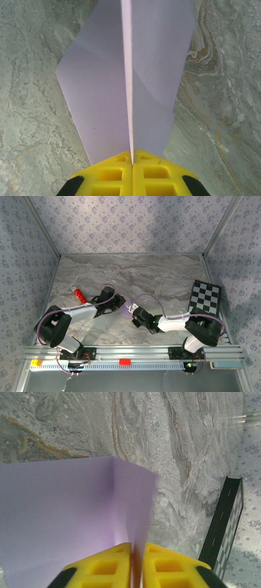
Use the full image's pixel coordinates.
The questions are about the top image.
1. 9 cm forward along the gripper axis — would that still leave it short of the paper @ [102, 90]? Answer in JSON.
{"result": false}
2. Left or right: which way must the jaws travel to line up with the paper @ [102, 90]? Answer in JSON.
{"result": "left"}
